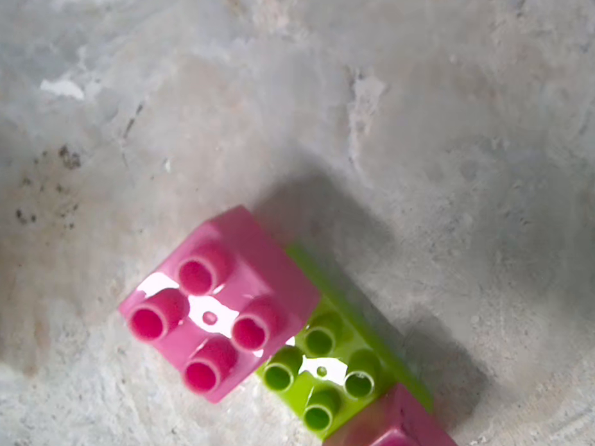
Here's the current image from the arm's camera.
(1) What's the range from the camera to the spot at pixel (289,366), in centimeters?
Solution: 12.1cm.
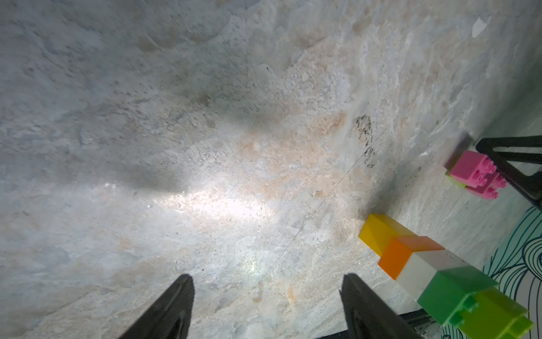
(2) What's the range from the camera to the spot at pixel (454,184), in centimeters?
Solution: 27.1cm.
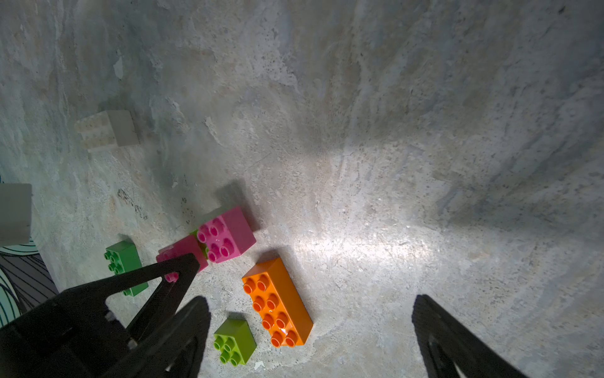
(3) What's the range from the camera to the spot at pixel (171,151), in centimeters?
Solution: 20.6cm.
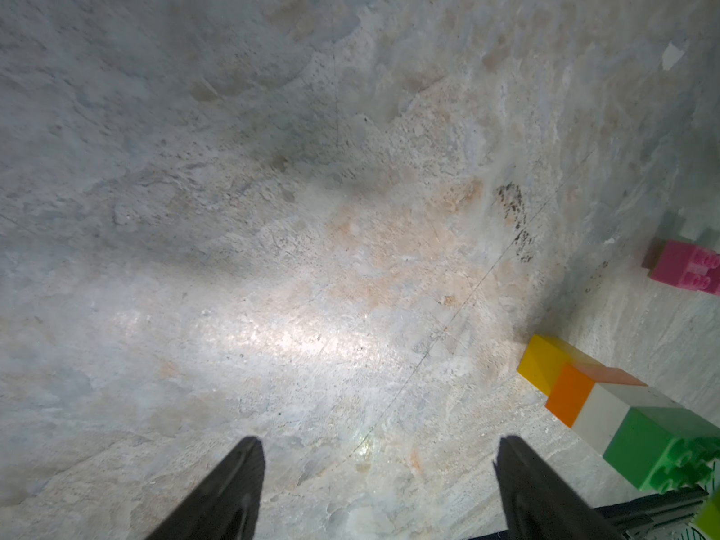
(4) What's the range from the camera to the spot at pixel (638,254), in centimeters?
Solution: 23.3cm.
